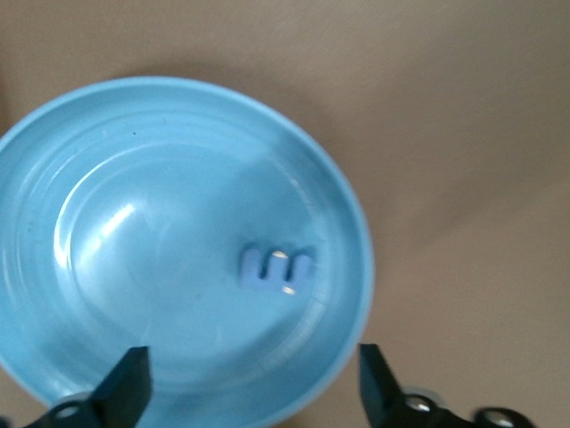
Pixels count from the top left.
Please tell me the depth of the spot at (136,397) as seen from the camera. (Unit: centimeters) Roughly 13 centimeters from the viewpoint.
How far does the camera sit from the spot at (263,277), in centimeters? About 20 centimeters.
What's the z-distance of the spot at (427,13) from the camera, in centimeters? Its depth is about 18 centimeters.
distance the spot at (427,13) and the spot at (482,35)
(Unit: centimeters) Roughly 3 centimeters.
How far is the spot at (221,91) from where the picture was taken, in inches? It's 6 inches away.
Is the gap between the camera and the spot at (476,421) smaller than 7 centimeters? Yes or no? No
